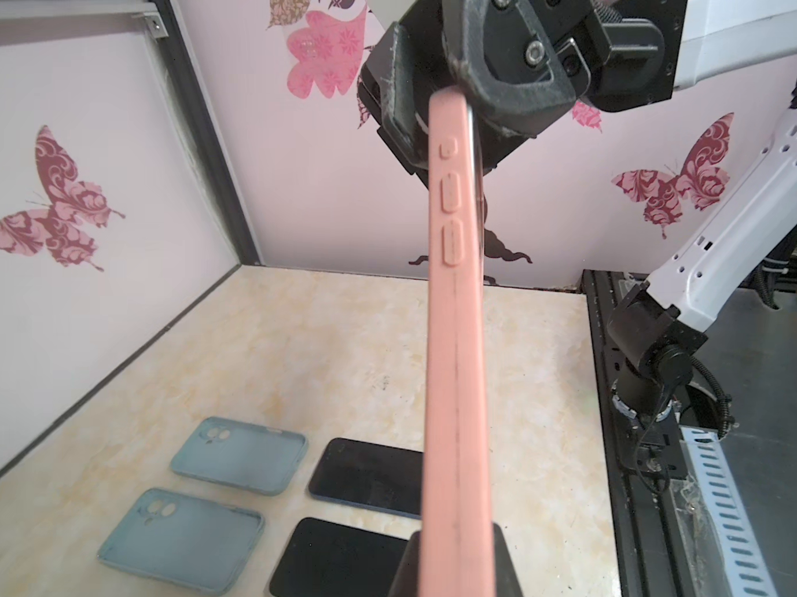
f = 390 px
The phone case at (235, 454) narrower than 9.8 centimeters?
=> yes
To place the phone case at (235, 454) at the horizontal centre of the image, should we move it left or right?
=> right
